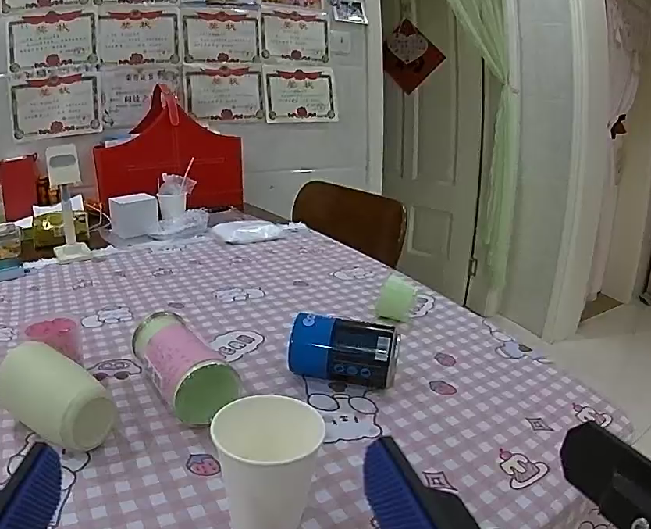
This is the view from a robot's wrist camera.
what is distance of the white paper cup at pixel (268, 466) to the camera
25.9 centimeters.
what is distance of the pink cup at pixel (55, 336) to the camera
42.5 centimeters.
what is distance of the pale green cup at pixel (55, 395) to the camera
33.4 centimeters.
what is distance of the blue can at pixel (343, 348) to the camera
47.9 centimeters.
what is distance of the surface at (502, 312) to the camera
256.9 centimeters.
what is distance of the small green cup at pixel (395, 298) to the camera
64.1 centimeters.
